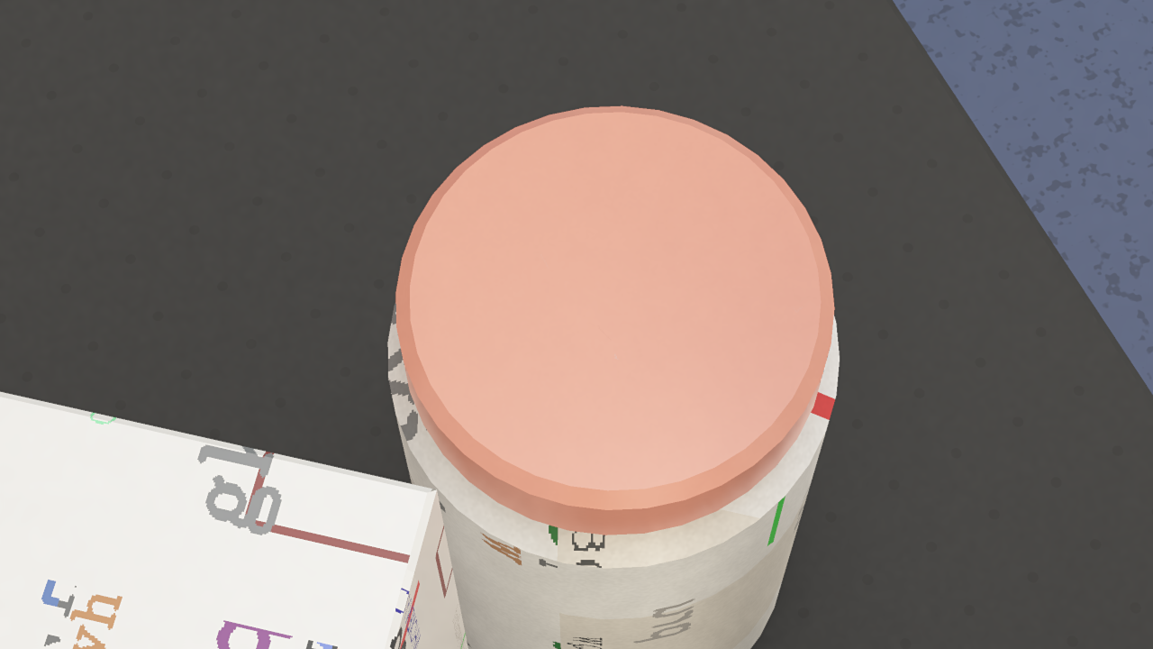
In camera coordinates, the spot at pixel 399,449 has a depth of 42 cm.
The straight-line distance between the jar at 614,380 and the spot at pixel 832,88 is 17 cm.
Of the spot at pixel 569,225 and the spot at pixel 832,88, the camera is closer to the spot at pixel 569,225.
